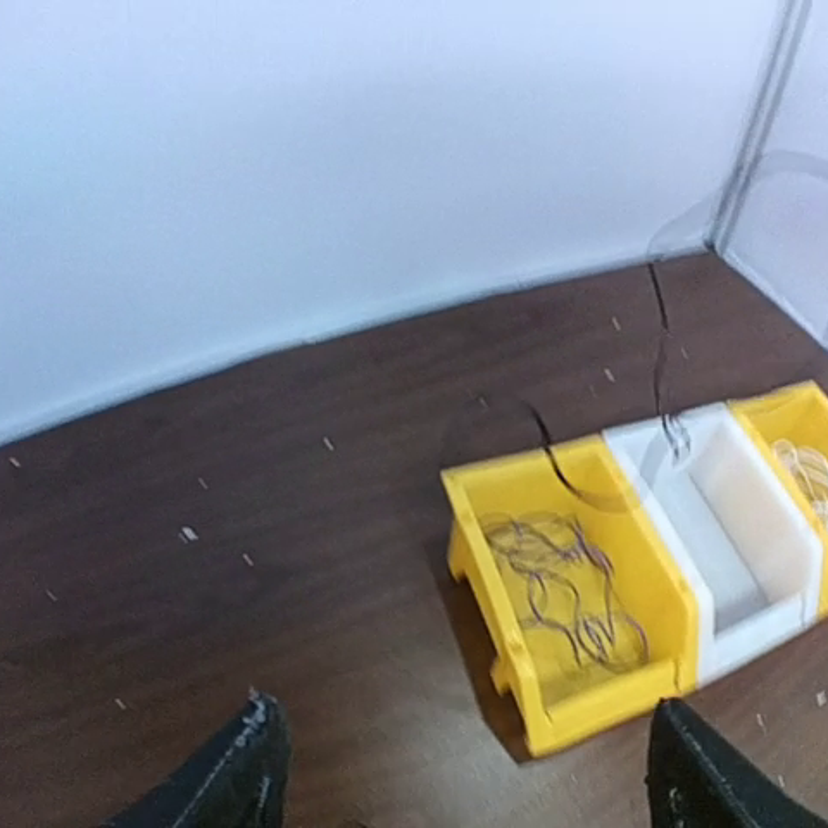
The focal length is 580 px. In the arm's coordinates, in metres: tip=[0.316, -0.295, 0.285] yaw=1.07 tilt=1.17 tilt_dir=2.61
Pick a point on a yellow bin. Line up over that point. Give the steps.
Yellow bin: pixel (490, 487)
Going straight down, the gripper lands at: (429, 825)
Gap right in the picture ≈ 0.032 m
Gap up in the picture ≈ 0.208 m
Picture right, in the arm's axes = (cos(yaw), sin(yaw)) = (cos(1.07), sin(1.07)) = (0.480, 0.877)
Picture up, in the arm's axes = (-sin(yaw), cos(yaw)) = (-0.877, 0.480)
Move = gap right × picture right + gap up × picture up = 0.032 × (0.480, 0.877) + 0.208 × (-0.877, 0.480) = (-0.167, 0.128) m
Target = tip + move = (0.316, -0.295) + (-0.167, 0.128) = (0.149, -0.167) m
Length of the move = √((-0.167)² + 0.128²) = 0.210 m
Lined up before the move (within 0.02 m)? 0.210 ≥ 0.02, so no
